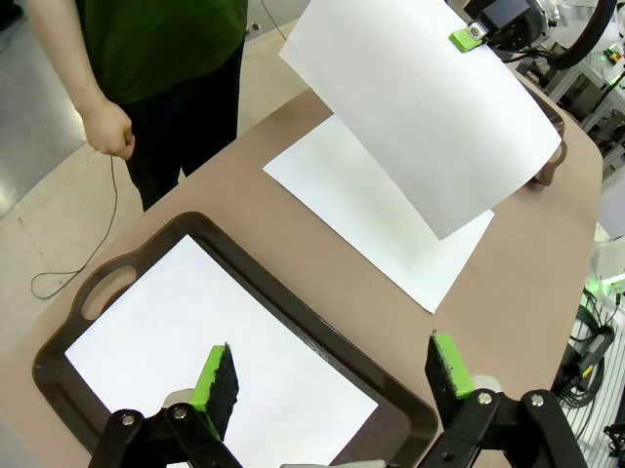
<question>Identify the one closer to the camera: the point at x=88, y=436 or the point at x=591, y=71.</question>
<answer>The point at x=88, y=436</answer>
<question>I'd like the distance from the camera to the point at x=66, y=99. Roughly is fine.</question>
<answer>58 inches</answer>
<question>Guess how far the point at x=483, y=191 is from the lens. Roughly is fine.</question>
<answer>13 inches</answer>
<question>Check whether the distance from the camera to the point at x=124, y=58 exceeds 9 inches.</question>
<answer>Yep</answer>
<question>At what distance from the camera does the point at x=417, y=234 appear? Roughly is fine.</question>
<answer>19 inches</answer>
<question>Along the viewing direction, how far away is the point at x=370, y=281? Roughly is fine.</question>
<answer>17 inches</answer>
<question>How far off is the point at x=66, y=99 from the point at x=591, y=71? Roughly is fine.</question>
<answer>119 inches</answer>
